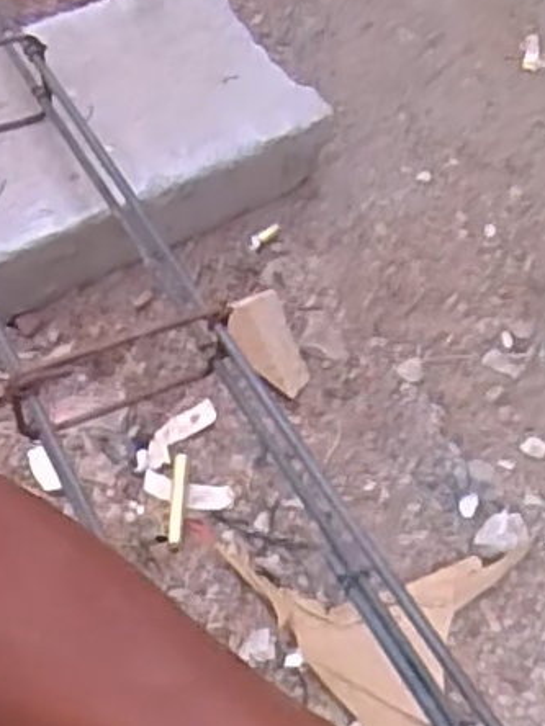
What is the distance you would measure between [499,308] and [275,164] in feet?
0.611

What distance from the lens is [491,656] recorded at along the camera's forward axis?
0.587m

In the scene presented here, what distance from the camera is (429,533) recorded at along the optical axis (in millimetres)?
623

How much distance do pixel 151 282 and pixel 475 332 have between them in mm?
224

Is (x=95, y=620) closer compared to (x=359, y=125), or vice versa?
(x=95, y=620)

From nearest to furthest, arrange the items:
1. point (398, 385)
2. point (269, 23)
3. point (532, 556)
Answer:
point (532, 556)
point (398, 385)
point (269, 23)

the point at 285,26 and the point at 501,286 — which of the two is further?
the point at 285,26

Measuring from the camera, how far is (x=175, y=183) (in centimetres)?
65.5

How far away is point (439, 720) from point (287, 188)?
410mm

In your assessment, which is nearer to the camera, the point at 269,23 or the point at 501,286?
the point at 501,286

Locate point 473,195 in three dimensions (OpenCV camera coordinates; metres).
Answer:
(0.151, -0.127, 0.760)

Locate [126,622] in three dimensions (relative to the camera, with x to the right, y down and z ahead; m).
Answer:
(-0.043, 0.075, 0.296)

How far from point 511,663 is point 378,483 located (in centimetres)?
12.4

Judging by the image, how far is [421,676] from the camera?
462 mm

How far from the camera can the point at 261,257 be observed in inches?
28.06

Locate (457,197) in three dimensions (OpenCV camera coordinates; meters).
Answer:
(0.139, -0.126, 0.760)

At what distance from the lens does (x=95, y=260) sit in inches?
26.54

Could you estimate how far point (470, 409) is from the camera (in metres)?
0.667

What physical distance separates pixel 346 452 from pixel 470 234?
0.202 m

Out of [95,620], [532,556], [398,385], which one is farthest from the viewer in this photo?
[398,385]

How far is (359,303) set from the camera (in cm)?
70.3

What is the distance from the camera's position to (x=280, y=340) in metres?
0.656

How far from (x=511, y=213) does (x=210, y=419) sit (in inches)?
11.03
